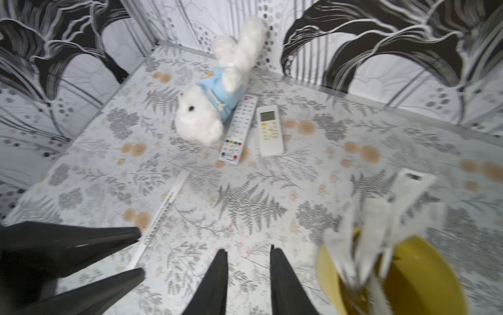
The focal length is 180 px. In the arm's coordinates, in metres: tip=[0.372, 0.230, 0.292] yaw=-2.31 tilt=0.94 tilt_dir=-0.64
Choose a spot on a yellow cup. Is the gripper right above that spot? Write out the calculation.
Yellow cup: pixel (423, 290)
Going straight down, the gripper lands at: (270, 255)
Offset right in the picture ≈ 0.182 m
Offset up in the picture ≈ -0.033 m
Picture right, in the arm's axes = (cos(yaw), sin(yaw)) = (cos(-2.31), sin(-2.31)) = (-0.674, -0.739)
Picture up, in the arm's axes = (-sin(yaw), cos(yaw)) = (0.739, -0.674)
Move = offset right * picture right + offset up * picture up = 0.182 * (-0.674, -0.739) + (-0.033) * (0.739, -0.674) = (-0.147, -0.112) m
Goal = tip + move = (0.372, 0.230) + (-0.147, -0.112) = (0.225, 0.118) m
Length of the move = sqrt((-0.147)^2 + (-0.112)^2) = 0.185 m
Lined up (within 0.02 m)? 0.185 >= 0.02, so no
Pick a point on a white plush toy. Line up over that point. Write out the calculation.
White plush toy: pixel (210, 99)
Going straight down, the gripper lands at: (270, 255)
Offset right in the picture ≈ -0.114 m
Offset up in the picture ≈ 0.286 m
Picture right, in the arm's axes = (cos(yaw), sin(yaw)) = (cos(-2.31), sin(-2.31)) = (-0.674, -0.739)
Picture up, in the arm's axes = (-sin(yaw), cos(yaw)) = (0.739, -0.674)
Move = offset right * picture right + offset up * picture up = -0.114 * (-0.674, -0.739) + 0.286 * (0.739, -0.674) = (0.288, -0.109) m
Goal = tip + move = (0.372, 0.230) + (0.288, -0.109) = (0.660, 0.121) m
Length of the move = sqrt(0.288^2 + (-0.109)^2) = 0.308 m
Lined up before the move (within 0.02 m)? 0.308 >= 0.02, so no
